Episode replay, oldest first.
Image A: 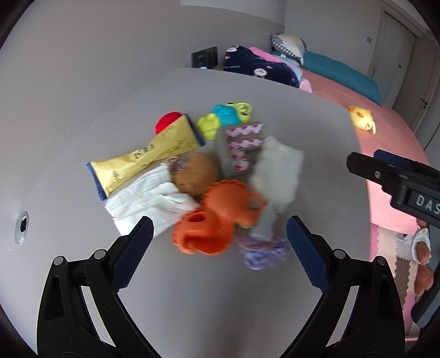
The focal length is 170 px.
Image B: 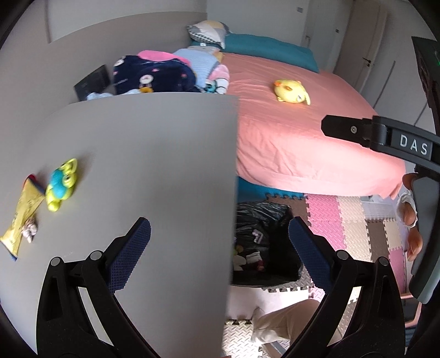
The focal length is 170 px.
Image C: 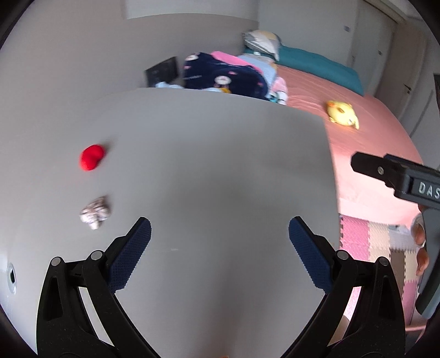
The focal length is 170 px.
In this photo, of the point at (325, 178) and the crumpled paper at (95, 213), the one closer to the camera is the crumpled paper at (95, 213).
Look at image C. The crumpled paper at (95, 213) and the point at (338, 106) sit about 113 centimetres from each other.
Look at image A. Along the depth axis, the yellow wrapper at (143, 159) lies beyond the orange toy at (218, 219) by 3 centimetres.
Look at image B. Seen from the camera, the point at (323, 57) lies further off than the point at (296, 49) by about 132 centimetres.
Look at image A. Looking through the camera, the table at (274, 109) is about 28 centimetres away.
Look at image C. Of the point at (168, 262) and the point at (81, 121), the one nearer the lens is the point at (168, 262).
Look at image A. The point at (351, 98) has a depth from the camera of 107 centimetres.
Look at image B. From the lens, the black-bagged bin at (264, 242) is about 84 centimetres away.
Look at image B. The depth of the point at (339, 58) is 205 centimetres.
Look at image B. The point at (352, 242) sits 84 centimetres from the camera.
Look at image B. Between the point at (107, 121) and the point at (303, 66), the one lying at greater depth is the point at (303, 66).
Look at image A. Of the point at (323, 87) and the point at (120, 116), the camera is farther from the point at (323, 87).
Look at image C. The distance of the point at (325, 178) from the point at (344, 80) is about 188 centimetres.
